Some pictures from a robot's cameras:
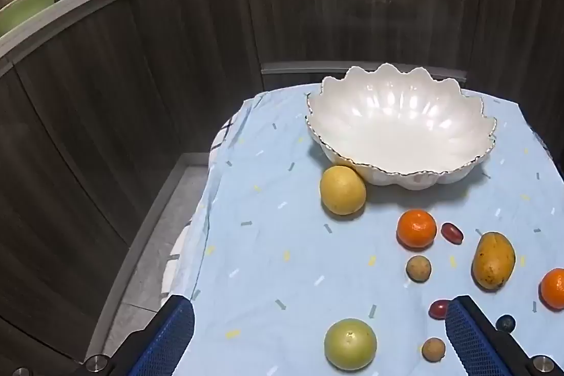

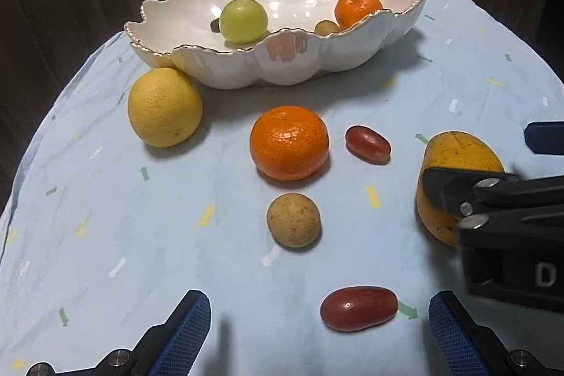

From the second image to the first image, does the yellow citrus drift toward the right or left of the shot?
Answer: right
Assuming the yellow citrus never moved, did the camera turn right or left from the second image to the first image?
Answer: left
